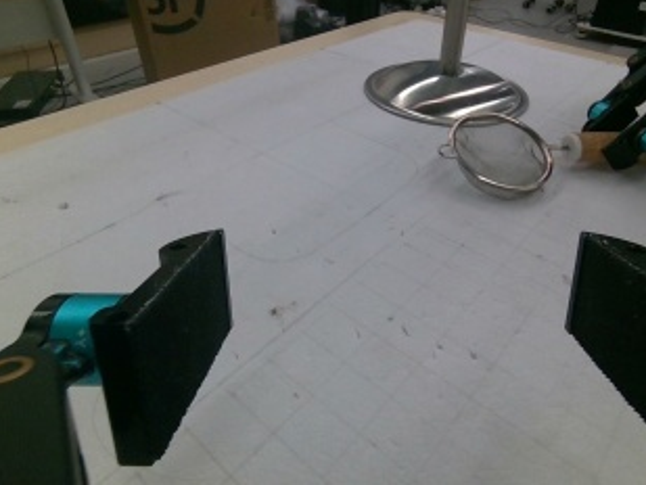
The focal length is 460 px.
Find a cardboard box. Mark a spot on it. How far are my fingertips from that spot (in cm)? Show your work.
Where the fingertips would meet: at (394, 264), depth ≈ 11.4 cm
Cardboard box: at (205, 24), depth ≈ 168.0 cm
Ahead = object depth − fingertip depth = 168.0 − 11.4 = 156.6 cm
Right of the fingertips ≈ -56.7 cm
Down from the fingertips ≈ -79.0 cm
Straight-line distance = √(ahead² + right² + down²) = √(156.6² + (-56.7)² + (-79.0)²) = 184.3 cm
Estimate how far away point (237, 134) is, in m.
0.34
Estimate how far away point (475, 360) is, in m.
0.19
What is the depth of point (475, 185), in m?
0.29
